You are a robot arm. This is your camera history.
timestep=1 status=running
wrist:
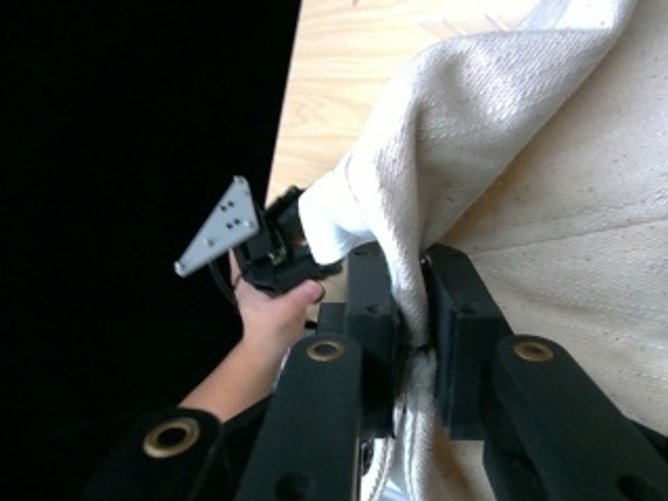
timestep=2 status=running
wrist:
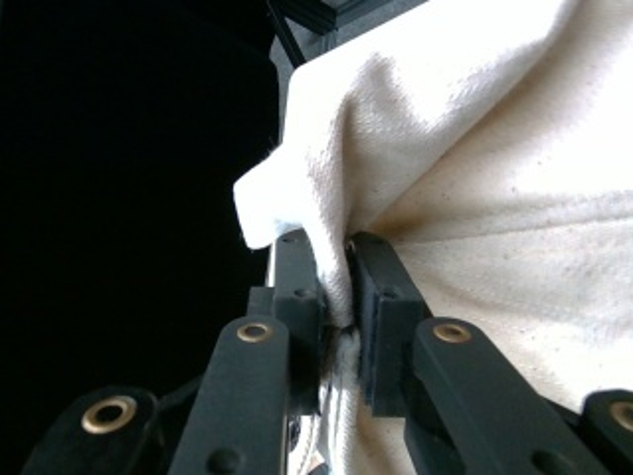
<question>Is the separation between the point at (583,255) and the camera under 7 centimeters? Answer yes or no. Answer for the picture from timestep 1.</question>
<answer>No.</answer>
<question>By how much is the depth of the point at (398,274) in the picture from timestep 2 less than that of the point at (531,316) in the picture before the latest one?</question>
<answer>7.1 centimeters.</answer>
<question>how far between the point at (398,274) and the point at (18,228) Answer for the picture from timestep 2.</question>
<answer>Approximately 87.5 centimeters.</answer>
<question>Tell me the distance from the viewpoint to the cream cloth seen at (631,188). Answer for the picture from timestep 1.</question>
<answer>Approximately 14.7 centimeters.</answer>
